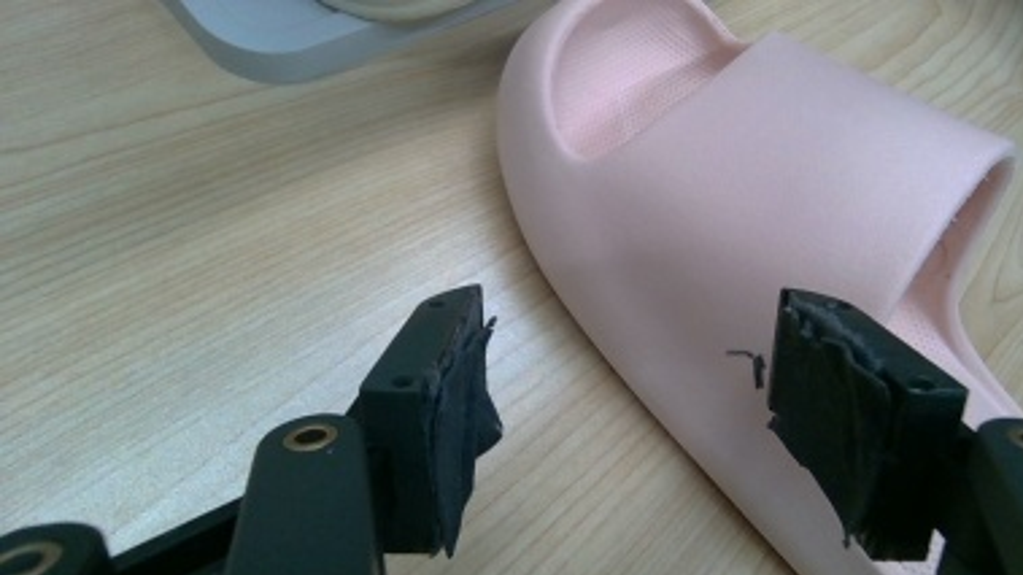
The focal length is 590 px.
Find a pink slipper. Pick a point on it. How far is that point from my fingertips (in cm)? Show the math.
Where the fingertips would meet: pixel (622, 362), depth ≈ 11.4 cm
Pink slipper: pixel (730, 174), depth ≈ 14.3 cm
Ahead = object depth - fingertip depth = 14.3 - 11.4 = 2.9 cm
Right of the fingertips ≈ 2.9 cm
Down from the fingertips ≈ -4.4 cm
Total distance = √(ahead² + right² + down²) = √(2.9² + 2.9² + (-4.4)²) = 6.0 cm
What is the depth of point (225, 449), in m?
0.137
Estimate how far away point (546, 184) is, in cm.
16.1
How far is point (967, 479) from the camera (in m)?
0.070
